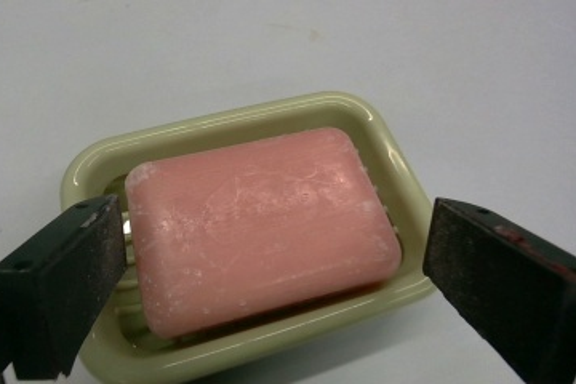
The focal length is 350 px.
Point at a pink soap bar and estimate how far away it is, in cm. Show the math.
Pixel: (261, 229)
Endpoints: (137, 255), (376, 196)
Size in pixels = √((376 − 137)² + (255 − 196)²) = 246 px
Real size ≈ 7.4 cm
Depth = focal length × real size / size in pixels = 350 × 7.4 / 246 = 10.5 cm
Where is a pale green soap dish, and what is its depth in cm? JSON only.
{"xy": [128, 356], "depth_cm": 9.8}
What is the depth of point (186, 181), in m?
0.106
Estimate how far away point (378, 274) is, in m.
0.103
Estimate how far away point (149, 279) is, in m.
0.096
